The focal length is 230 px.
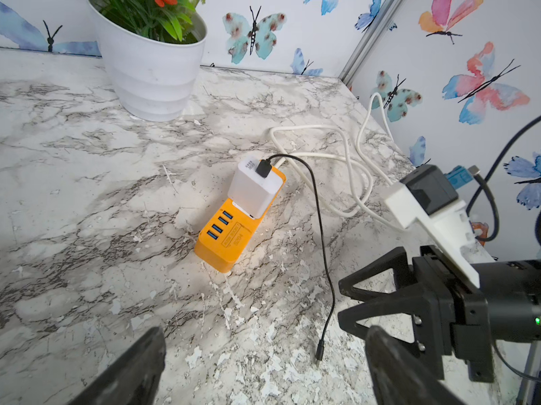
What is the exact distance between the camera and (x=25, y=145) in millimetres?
241

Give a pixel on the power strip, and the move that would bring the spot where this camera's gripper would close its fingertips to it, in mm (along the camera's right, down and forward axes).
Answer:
(220, 242), offset (-51, -11, 150)

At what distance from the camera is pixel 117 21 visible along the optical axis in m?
0.25

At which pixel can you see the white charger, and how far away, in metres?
(252, 191), 0.252 metres

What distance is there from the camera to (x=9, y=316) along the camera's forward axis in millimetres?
171

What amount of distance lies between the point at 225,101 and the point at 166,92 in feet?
0.51

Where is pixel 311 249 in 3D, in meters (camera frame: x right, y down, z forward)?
(0.059, 0.063, 0.329)

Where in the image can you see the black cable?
(320, 228)

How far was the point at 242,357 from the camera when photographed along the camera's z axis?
0.22 m

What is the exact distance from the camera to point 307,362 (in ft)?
0.81

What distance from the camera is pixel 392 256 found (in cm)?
23.6

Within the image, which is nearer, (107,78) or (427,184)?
(427,184)

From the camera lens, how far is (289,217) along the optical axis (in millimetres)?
344

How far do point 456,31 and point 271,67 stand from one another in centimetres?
42.1

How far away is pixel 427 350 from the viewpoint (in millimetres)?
165

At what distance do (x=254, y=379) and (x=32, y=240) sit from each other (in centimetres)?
24.3

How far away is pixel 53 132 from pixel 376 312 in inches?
15.49

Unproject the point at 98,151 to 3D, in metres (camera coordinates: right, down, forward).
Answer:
(-0.211, -0.058, 0.272)

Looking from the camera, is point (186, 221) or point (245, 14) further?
point (245, 14)
